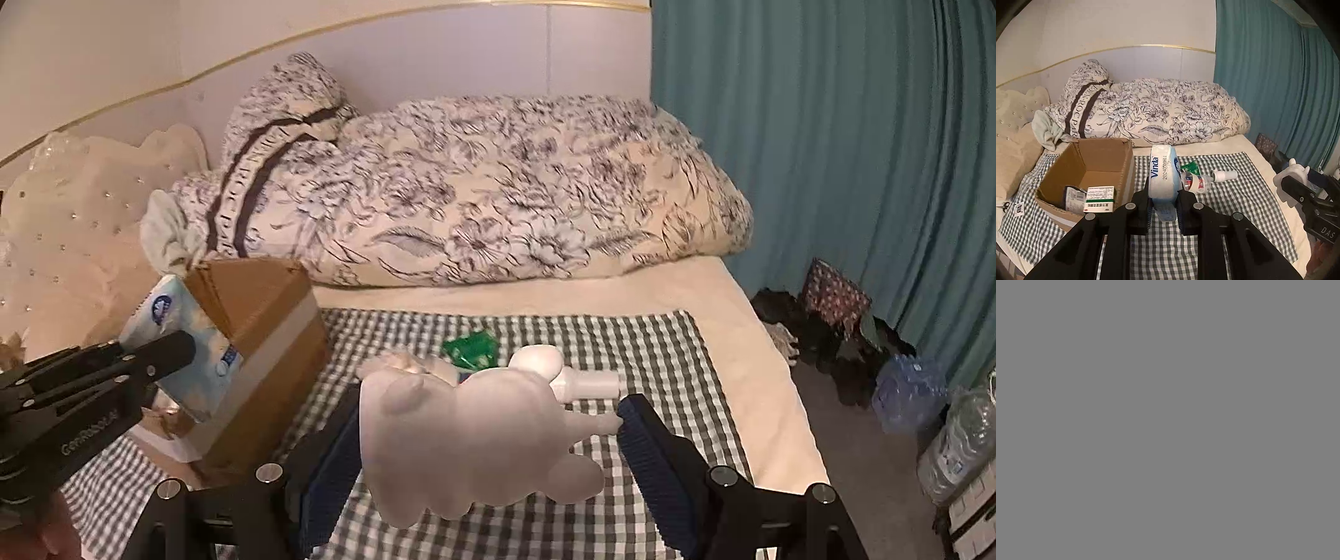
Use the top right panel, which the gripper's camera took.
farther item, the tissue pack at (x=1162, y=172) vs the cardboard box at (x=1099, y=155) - The cardboard box
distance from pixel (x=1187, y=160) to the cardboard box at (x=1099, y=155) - 350 mm
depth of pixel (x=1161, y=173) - 94 mm
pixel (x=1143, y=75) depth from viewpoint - 1124 mm
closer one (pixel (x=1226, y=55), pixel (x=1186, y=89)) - Pixel (x=1186, y=89)
